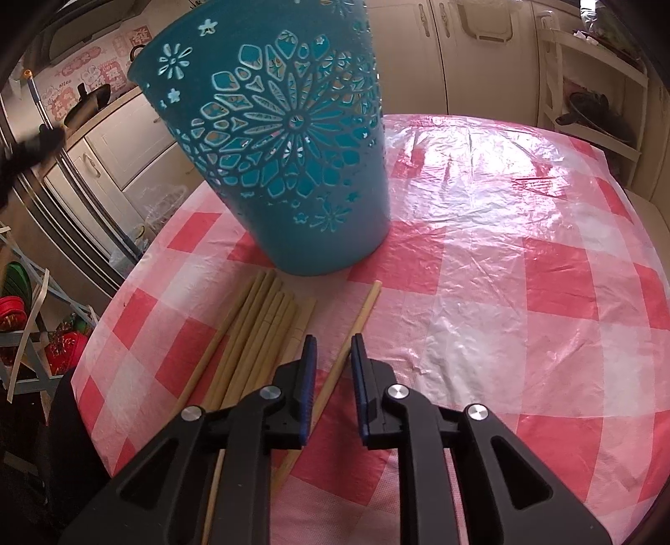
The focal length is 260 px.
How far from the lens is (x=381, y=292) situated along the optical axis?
0.462ft

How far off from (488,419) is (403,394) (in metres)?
0.030

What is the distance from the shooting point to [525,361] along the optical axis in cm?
9.3

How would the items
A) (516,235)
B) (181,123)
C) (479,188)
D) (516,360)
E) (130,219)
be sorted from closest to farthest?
(181,123)
(516,360)
(516,235)
(479,188)
(130,219)

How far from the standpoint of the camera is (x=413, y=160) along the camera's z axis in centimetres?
20.9

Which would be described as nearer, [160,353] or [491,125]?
[160,353]

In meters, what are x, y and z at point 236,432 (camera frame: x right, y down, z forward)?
(-0.028, 0.043, 0.059)

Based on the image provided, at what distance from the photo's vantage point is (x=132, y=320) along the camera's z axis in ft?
0.585

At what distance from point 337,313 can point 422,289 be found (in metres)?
0.048

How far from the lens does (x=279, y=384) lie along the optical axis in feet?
0.288

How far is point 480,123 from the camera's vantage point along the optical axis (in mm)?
230

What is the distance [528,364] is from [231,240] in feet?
0.723

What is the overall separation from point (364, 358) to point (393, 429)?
3.6cm

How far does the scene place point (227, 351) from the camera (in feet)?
0.462

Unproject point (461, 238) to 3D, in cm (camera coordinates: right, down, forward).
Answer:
(8.0, -2.7, 14.8)

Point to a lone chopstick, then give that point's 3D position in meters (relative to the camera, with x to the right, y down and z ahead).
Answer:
(364, 311), at (0.015, 0.016, 0.136)

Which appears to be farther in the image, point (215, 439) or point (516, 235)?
point (516, 235)

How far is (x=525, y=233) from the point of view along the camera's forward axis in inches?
5.27
